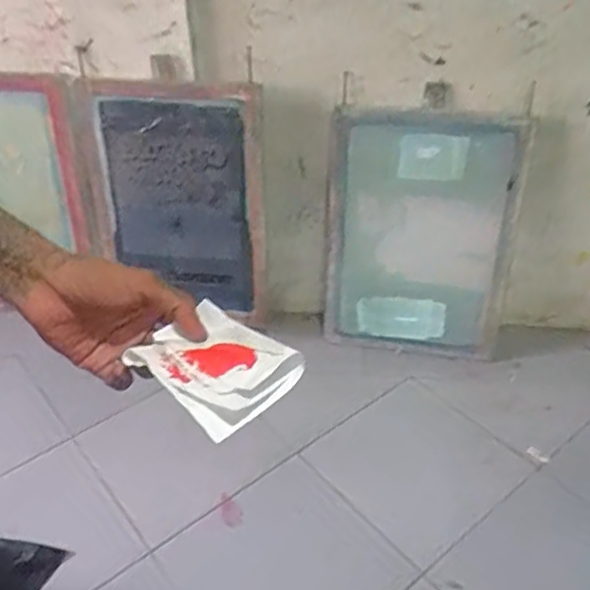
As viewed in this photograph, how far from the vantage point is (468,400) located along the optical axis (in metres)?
1.674

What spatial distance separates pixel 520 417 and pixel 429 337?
31.2 centimetres

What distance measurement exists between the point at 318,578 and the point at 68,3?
1378mm

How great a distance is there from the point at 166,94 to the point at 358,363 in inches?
32.72

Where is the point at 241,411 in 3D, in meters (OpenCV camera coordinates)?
(-0.035, 0.076, 0.409)

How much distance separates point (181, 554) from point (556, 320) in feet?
4.186

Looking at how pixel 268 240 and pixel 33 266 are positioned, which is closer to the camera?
pixel 33 266

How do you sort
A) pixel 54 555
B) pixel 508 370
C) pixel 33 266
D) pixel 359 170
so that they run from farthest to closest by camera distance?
pixel 508 370
pixel 359 170
pixel 54 555
pixel 33 266

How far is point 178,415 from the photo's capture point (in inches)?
62.35

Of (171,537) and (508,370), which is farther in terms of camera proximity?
(508,370)

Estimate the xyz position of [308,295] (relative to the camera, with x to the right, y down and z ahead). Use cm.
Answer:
(3.8, 0.1, 170.7)

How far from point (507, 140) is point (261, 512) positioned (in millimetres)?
997

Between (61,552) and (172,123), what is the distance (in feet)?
3.215

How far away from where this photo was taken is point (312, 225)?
1.660m

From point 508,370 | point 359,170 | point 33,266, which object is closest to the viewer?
point 33,266

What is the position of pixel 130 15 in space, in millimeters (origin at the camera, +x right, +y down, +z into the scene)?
(-365, -619, 1387)

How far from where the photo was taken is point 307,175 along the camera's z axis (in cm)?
160.6

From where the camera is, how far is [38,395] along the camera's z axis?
168.5cm

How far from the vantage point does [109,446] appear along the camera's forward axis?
1.524 m

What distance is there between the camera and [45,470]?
4.750ft

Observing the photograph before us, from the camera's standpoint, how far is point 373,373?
167.3 centimetres

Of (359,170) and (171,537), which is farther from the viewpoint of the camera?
(359,170)

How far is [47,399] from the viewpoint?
5.494ft
